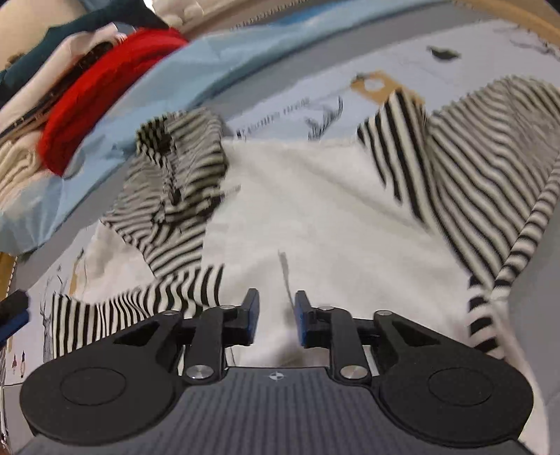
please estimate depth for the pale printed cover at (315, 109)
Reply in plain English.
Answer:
In this image, the depth of the pale printed cover at (315, 109) is roughly 335 millimetres.
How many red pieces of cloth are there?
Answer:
One
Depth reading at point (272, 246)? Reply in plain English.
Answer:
In camera coordinates, point (272, 246) has a depth of 247 millimetres.
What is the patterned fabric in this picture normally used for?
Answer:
Covering a bed
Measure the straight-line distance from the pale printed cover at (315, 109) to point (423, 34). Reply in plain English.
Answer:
The real-world distance between the pale printed cover at (315, 109) and point (423, 34) is approximately 326 millimetres.
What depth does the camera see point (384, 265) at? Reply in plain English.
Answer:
Point (384, 265) has a depth from the camera of 189 millimetres.
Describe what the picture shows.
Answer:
Rumpled white, black and grey patterned bedding is spread out, with a red cloth at the upper left and two black gripper fingers at the bottom.
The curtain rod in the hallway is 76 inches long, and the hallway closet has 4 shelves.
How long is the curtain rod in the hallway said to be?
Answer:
The curtain rod in the hallway is said to be 76 inches long.
